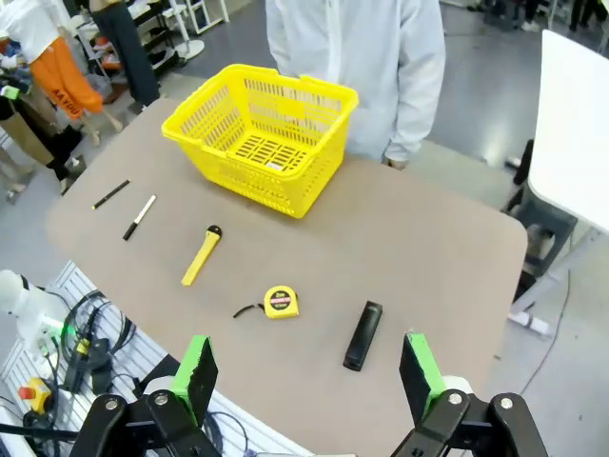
pixel [332, 196] minus pixel [355, 302] depth: 12.6 cm.
distance from pixel [51, 309] to pixel [469, 187]: 204.6 cm.
distance between pixel [332, 196] and pixel [506, 302]: 42.5 cm.
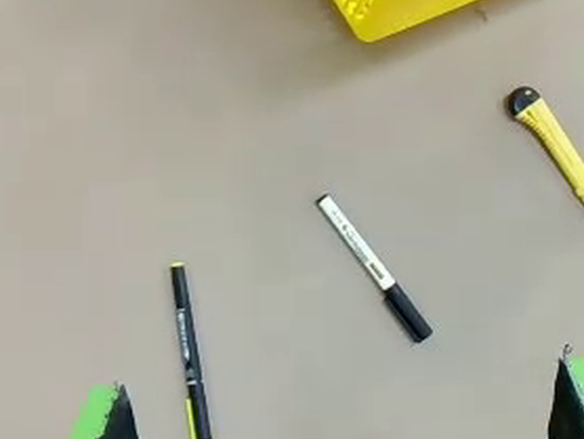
distance from pixel [347, 219] to pixel [387, 150]: 7.2 cm.
distance between pixel [360, 108] and pixel [501, 219]: 15.5 cm.
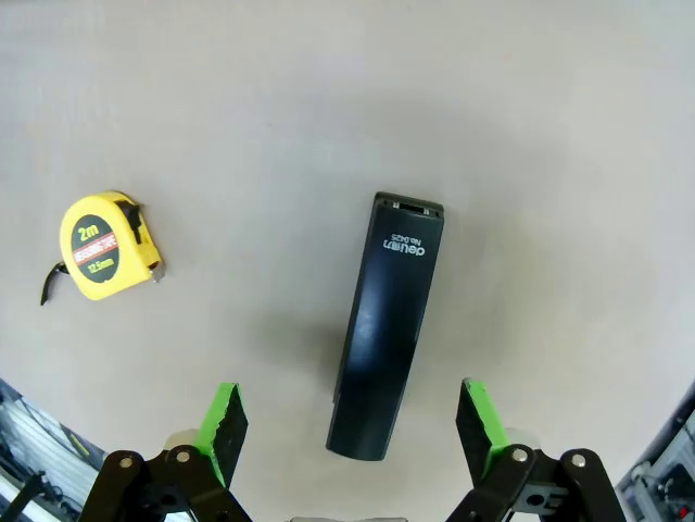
distance from pixel [57, 176] to pixel [58, 275]: 6.9 cm.
distance between pixel [127, 461] and pixel [536, 291]: 19.1 cm.
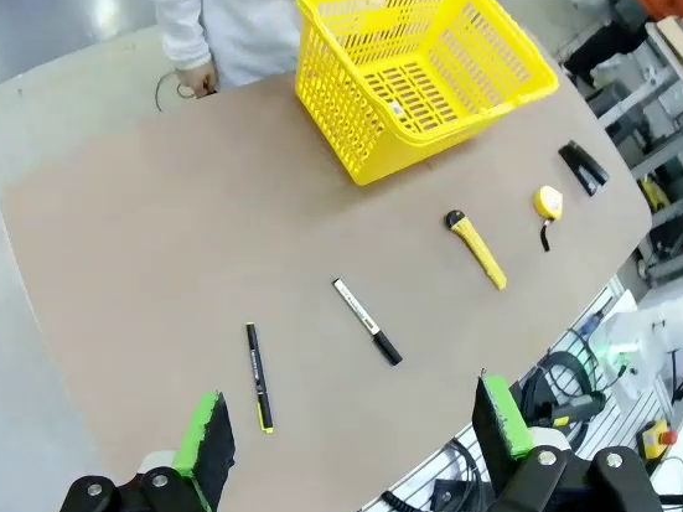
distance from pixel [280, 29] to pixel [326, 65]: 30.2 cm.
distance between pixel [341, 382] and pixel [5, 286]: 123.0 cm.
